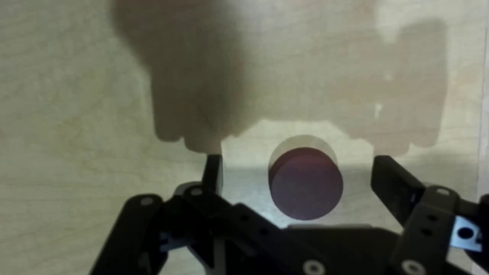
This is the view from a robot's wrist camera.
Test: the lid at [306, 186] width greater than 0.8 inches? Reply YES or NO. YES.
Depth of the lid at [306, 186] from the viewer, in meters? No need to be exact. The lid at [306, 186] sits about 0.15 meters away.
